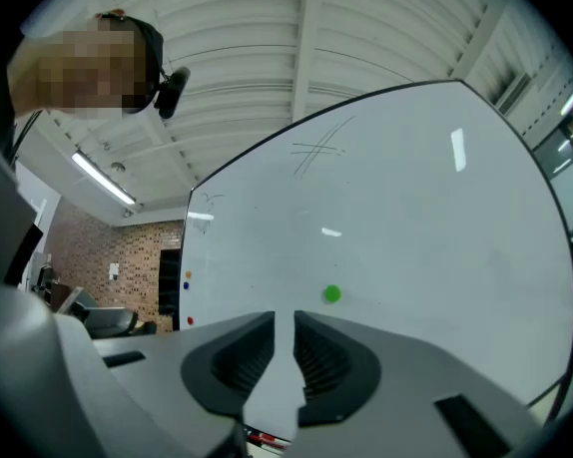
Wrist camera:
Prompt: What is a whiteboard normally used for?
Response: It is used for writing and drawing with markers that can be wiped off.

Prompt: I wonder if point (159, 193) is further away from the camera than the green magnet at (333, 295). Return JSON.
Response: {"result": true}

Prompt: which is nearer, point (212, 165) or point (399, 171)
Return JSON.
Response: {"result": "point (399, 171)"}

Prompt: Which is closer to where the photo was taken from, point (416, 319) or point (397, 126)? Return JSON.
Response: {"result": "point (416, 319)"}

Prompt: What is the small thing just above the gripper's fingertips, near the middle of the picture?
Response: It is a round green magnet.

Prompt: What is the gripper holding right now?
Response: The gripper isn't holding anything; there is a gap between its fingers.

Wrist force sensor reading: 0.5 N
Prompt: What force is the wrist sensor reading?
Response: The wrist force sensor reads 0.5 N.

